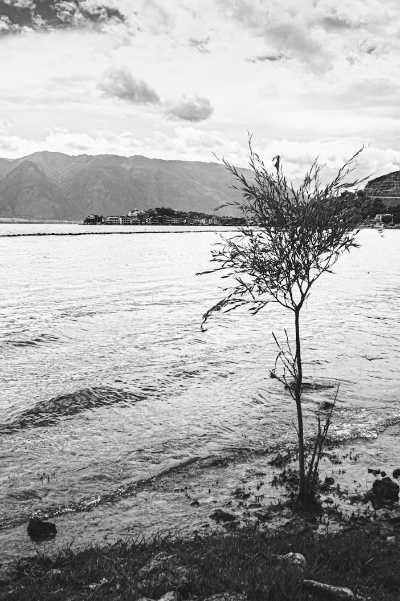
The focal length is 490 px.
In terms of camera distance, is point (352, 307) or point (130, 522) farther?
point (352, 307)

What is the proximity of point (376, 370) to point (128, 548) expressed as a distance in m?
17.2

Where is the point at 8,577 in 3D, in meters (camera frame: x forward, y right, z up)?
(9.05, -3.35, -4.87)

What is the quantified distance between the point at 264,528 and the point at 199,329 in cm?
2563

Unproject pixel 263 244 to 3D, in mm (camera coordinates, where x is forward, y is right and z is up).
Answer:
(11284, 1473, 1281)

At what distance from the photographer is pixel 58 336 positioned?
108ft

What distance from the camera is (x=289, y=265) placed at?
1105 centimetres

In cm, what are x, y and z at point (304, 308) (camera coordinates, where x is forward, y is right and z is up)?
(4641, 997, -73)

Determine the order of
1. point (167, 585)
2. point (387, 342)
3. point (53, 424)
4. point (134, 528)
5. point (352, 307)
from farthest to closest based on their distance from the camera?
point (352, 307)
point (387, 342)
point (53, 424)
point (134, 528)
point (167, 585)

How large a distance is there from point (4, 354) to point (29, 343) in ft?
9.65

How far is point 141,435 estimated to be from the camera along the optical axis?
16454 millimetres

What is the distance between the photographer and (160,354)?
91.0 ft

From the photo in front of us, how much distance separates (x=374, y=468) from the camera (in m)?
13.1

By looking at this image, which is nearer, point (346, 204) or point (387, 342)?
point (346, 204)

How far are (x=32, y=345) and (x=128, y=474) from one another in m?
18.3

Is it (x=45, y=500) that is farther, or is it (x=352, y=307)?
(x=352, y=307)

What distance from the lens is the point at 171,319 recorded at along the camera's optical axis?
3971 cm

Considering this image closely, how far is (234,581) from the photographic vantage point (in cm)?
778

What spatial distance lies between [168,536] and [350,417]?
9.57 m

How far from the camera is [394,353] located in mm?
27244

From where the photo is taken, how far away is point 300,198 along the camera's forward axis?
1093cm

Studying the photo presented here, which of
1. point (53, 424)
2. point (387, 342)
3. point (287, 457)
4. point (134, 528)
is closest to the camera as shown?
point (134, 528)

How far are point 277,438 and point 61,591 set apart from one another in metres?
9.01
